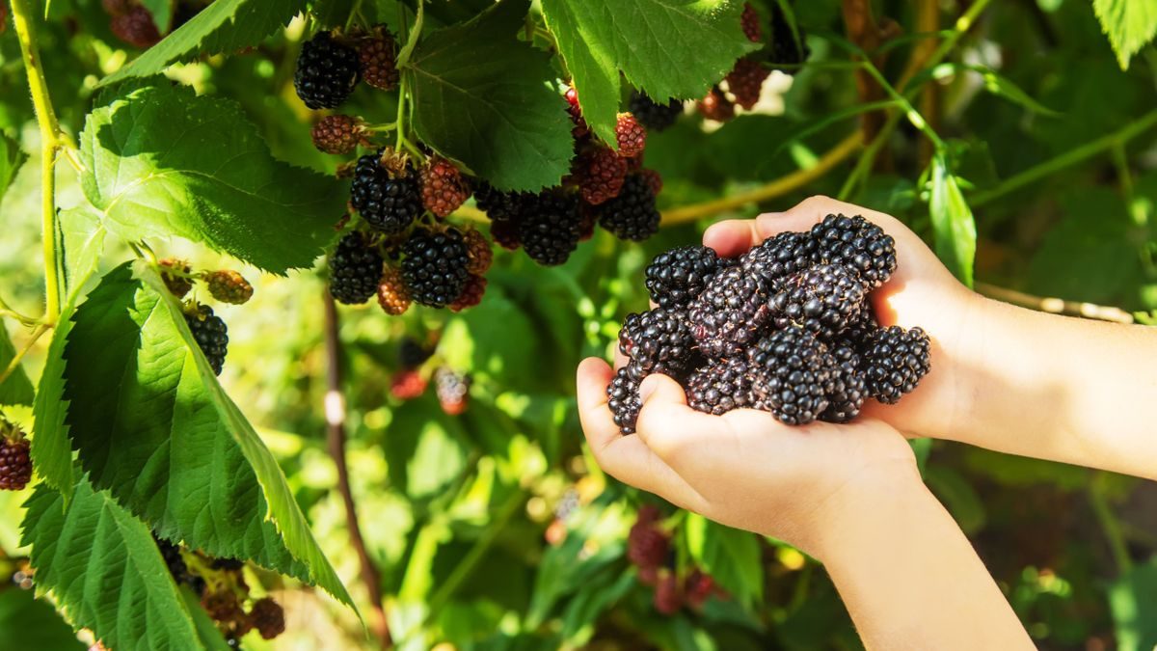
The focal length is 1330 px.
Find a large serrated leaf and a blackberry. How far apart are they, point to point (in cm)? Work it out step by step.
Large serrated leaf: pixel (177, 432), depth: about 35.9 cm
Blackberry: pixel (820, 300), depth: about 38.9 cm
Gap in the image plane: about 18.2 cm
Depth gap = 38.9 - 35.9 = 3.0 cm
Straight-line distance = sqrt(gap in the image plane^2 + depth gap^2) = sqrt(18.2^2 + 3.0^2) = 18.4 cm
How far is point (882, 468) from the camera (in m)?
0.380
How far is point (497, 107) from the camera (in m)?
0.378
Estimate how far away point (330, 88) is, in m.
0.375
